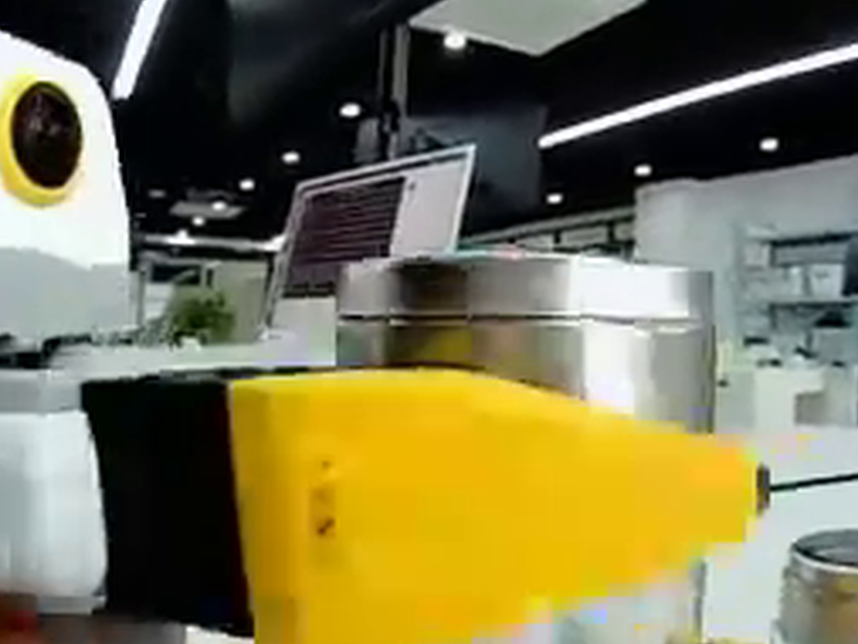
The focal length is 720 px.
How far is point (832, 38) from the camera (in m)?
3.997
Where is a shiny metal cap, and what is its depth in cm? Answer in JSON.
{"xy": [462, 283], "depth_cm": 8.2}
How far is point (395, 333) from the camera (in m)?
0.085
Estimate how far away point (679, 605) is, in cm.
8.9
